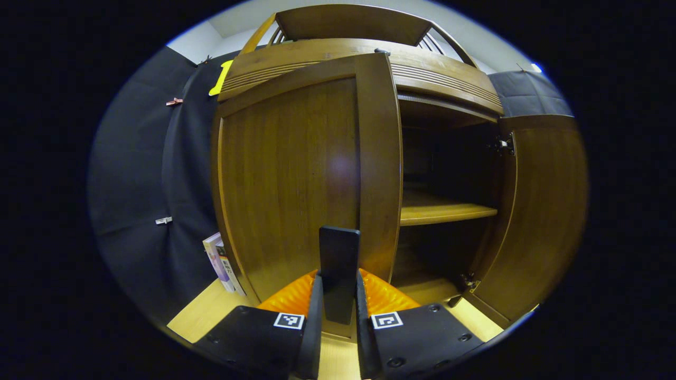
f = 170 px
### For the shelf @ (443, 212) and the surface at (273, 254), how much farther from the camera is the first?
4.2 centimeters.

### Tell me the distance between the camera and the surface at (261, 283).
25.6 centimeters.

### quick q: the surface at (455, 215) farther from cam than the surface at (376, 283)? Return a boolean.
True

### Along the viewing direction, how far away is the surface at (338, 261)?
11.7 centimeters.

